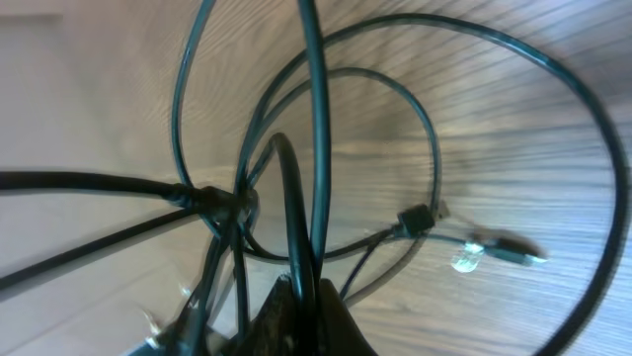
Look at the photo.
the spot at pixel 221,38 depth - 32.7 cm
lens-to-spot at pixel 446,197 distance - 22.4 cm
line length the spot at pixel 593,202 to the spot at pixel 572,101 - 5.5 cm
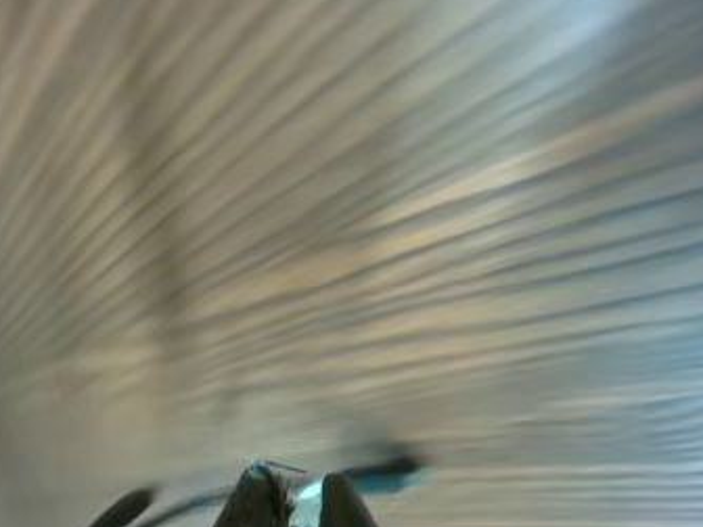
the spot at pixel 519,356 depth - 18.7 cm
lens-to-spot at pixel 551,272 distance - 17.0 cm
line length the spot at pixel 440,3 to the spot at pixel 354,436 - 14.6 cm
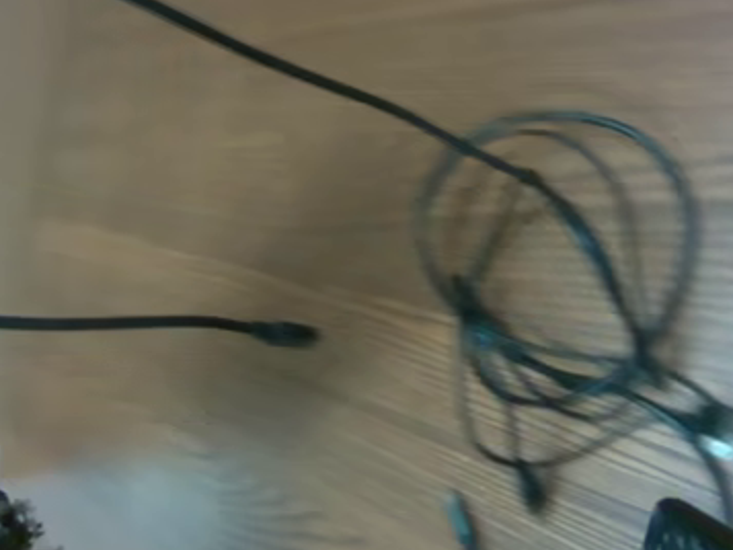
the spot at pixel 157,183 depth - 69.9 cm
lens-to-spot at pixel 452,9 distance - 47.3 cm
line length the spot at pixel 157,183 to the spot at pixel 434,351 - 39.7 cm
